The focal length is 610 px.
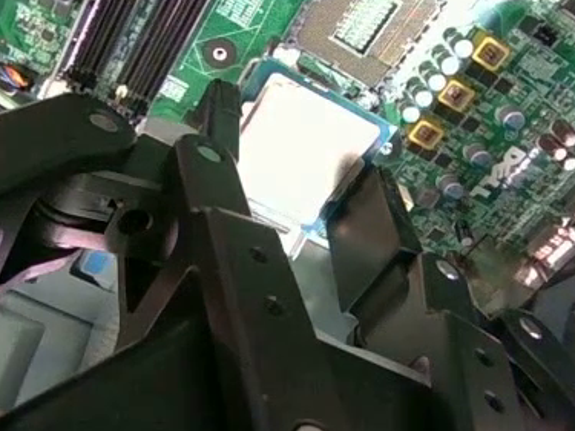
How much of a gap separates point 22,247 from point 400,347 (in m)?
0.067

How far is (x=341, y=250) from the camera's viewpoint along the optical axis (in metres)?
0.149

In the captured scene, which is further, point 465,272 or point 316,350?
point 465,272

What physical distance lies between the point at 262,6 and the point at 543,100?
0.367 feet

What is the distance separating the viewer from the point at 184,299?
89mm

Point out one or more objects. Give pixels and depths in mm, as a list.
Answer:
- cpu (307,144): 149 mm

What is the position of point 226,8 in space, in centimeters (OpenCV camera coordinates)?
(-2.1, -7.2, 20.9)

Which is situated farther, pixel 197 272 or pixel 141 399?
pixel 197 272

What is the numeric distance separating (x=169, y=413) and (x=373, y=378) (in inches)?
1.30

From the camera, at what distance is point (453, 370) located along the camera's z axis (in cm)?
9.1

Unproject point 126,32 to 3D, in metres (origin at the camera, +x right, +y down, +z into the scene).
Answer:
(-0.057, -0.065, 0.209)

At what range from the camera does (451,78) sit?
0.725 feet

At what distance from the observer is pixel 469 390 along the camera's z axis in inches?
3.41

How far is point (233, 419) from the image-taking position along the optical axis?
67 millimetres

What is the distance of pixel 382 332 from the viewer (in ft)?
0.393

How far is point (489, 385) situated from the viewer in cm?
9.0

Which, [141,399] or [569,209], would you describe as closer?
[141,399]

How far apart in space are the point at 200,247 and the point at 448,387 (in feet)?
0.133
